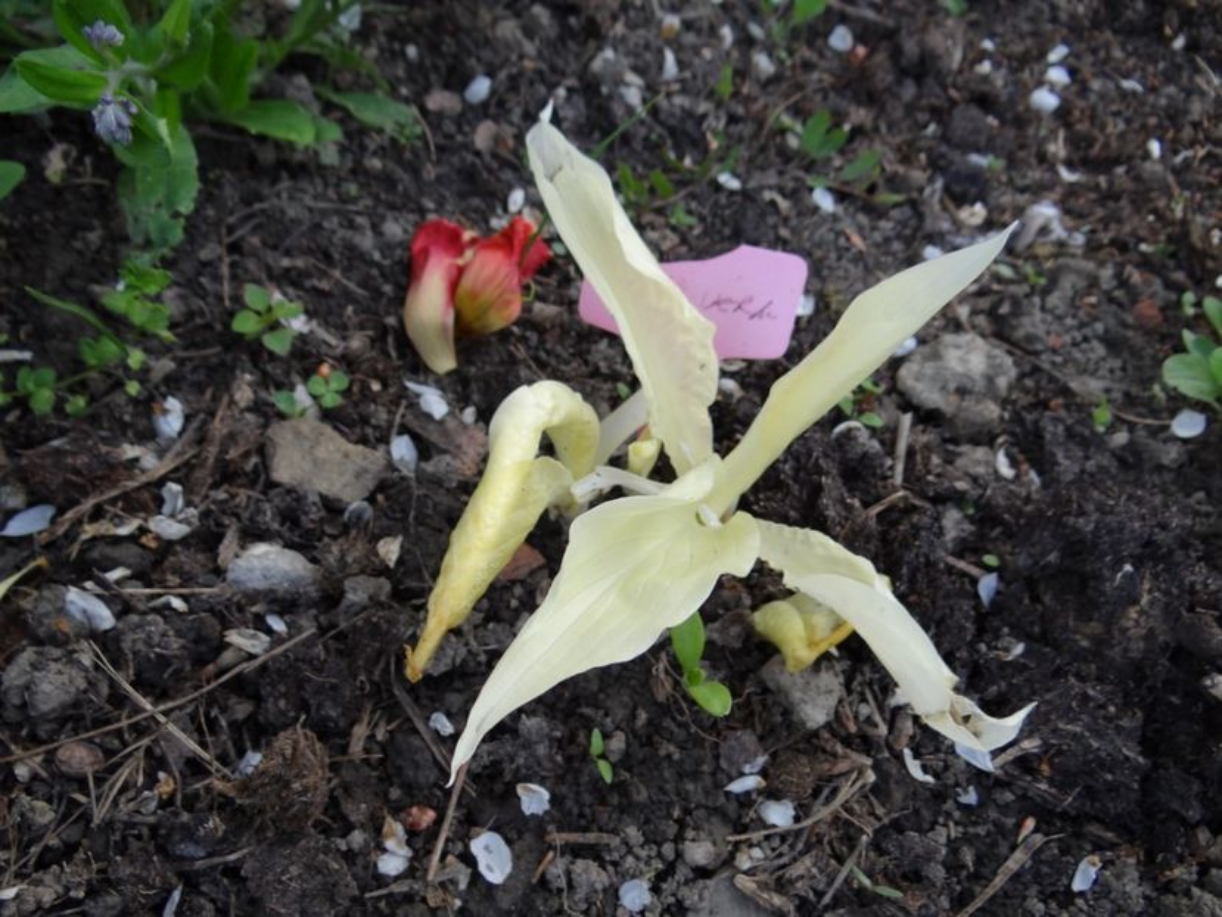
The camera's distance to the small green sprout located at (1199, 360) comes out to 20 in.
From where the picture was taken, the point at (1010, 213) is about 22 in away.
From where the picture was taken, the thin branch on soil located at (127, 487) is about 17 in away.
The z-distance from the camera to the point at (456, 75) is 21 in.
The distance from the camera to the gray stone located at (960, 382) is 20 in.
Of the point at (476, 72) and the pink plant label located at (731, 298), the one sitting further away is the point at (476, 72).
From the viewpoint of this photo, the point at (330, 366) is 19 in away.
